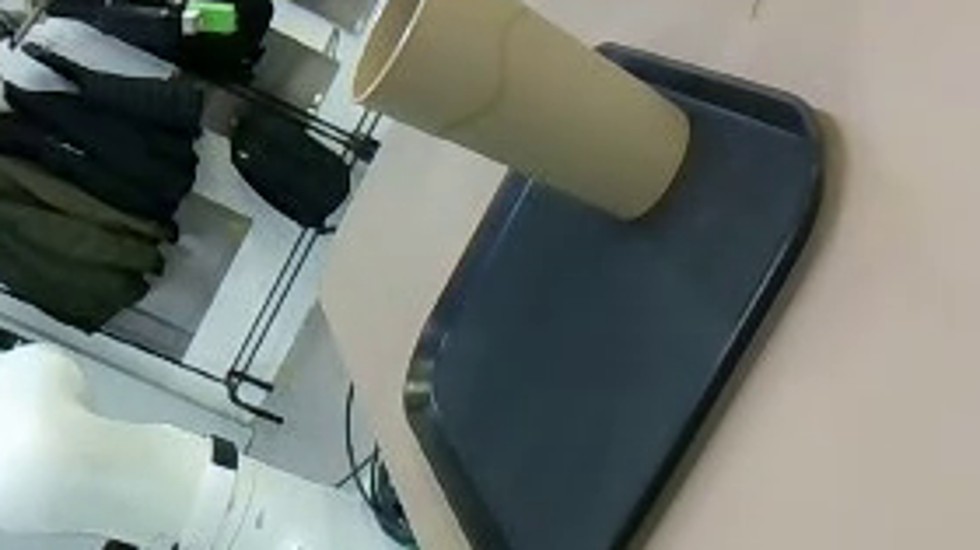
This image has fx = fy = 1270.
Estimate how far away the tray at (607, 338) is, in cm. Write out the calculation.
Physical span ≈ 26.6 cm
Edge pixels: (466, 539), (733, 83)
Span in the image = √((733 − 466)² + (539 − 83)²) = 528 px
Distance from the camera = focal length × physical span ÷ span in the image = 1270 × 26.6 ÷ 528 = 64.0 cm
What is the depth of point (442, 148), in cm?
101.7
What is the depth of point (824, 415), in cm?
43.7
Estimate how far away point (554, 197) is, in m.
0.750
